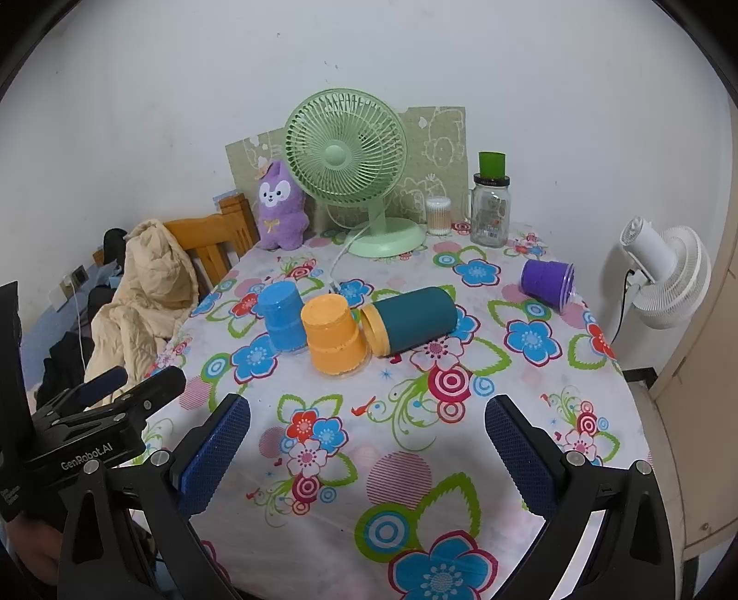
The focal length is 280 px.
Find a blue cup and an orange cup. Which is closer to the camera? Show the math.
Blue cup: pixel (284, 317), depth ≈ 34.0 cm
Orange cup: pixel (335, 336), depth ≈ 29.6 cm
Comparison: 29.6 < 34.0
Closer to the camera: orange cup
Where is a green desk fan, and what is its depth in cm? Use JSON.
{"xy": [351, 171], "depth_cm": 41.4}
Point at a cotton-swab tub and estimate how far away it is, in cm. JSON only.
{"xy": [438, 216], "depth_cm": 57.0}
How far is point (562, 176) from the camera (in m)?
0.50
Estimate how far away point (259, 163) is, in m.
0.62
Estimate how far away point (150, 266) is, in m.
0.62
